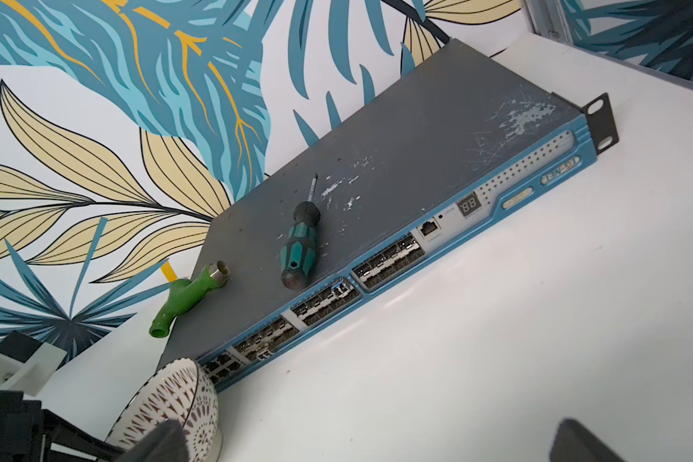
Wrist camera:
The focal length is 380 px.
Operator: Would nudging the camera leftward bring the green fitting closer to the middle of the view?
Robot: yes
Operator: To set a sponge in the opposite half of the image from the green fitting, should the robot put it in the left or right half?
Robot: right
